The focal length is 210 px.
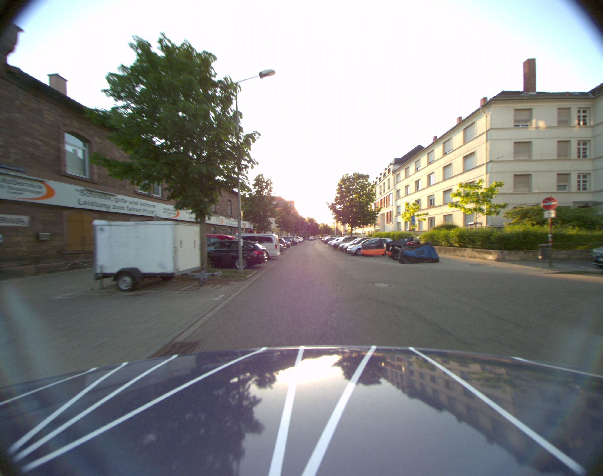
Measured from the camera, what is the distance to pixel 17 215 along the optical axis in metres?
7.98

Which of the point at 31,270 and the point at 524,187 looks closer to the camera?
the point at 31,270

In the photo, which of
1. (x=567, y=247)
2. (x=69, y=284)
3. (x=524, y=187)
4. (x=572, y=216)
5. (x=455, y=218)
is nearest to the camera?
(x=69, y=284)

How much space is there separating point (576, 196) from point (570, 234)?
557 inches

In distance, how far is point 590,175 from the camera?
769 inches

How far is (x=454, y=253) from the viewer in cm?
1475

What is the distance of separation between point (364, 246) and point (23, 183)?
58.3 ft

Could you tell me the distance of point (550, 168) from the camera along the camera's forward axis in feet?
64.2

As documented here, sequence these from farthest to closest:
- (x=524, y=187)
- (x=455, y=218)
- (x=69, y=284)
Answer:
(x=455, y=218) → (x=524, y=187) → (x=69, y=284)

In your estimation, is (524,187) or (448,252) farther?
(524,187)

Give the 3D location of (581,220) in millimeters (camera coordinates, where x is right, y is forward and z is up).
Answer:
(18025, 13663, 1270)

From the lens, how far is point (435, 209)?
1112 inches

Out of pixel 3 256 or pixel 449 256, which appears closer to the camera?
pixel 3 256

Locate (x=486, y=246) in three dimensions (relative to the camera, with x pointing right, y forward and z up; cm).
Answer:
(1068, 1229, -32)

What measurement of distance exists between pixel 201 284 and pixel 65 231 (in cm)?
812

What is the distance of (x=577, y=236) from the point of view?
11.2 metres

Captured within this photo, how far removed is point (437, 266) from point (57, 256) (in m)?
18.2

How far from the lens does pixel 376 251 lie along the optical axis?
16.5 meters

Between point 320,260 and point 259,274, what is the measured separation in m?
6.66

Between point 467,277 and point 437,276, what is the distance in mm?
1100

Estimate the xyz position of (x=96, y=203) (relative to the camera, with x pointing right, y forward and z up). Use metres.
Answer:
(-10.40, 10.69, 1.83)

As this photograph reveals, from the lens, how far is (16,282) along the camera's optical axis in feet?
25.8

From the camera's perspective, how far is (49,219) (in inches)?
352
